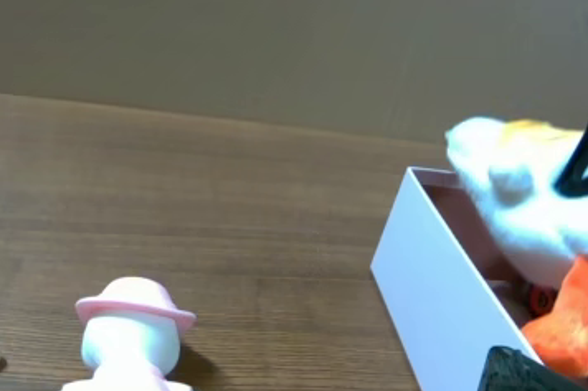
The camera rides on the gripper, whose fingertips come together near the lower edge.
<question>How far does the arm still need to advance before the fingertips are even with the duck toy at <572, 240>?</question>
<answer>6.0 inches</answer>
<question>Is the target, the duck toy at <572, 240>, left or right of where the fingers are?</question>
<answer>right</answer>
